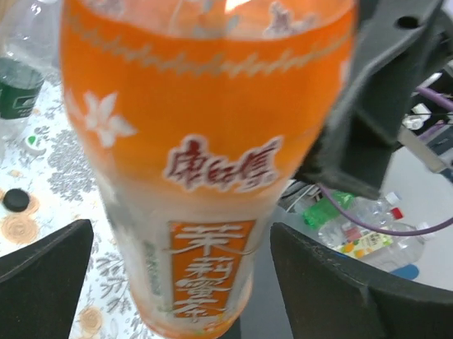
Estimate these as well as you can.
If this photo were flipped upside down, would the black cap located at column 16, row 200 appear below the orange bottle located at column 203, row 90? no
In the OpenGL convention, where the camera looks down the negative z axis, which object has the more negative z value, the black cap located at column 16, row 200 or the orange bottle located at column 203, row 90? the black cap
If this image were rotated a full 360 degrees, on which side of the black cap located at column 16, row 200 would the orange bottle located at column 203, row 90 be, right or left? right
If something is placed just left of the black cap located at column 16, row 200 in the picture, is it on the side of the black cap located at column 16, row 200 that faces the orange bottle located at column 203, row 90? no
